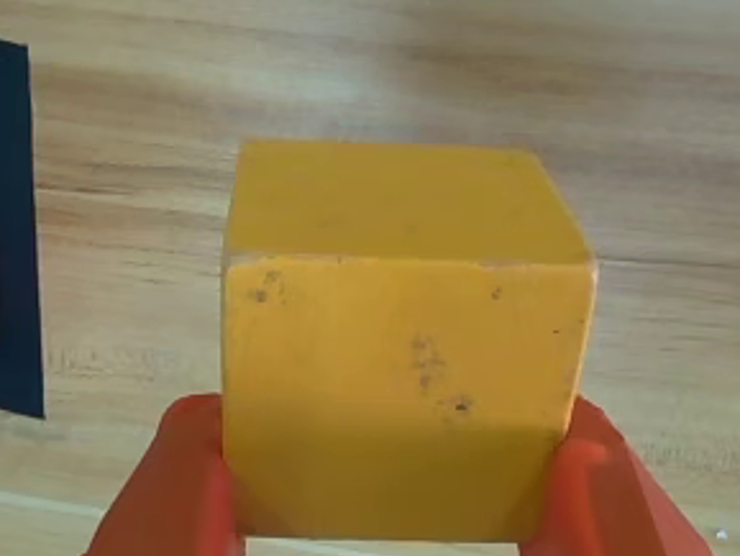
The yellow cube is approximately 4.3 cm in width.
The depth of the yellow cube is 11.6 cm.
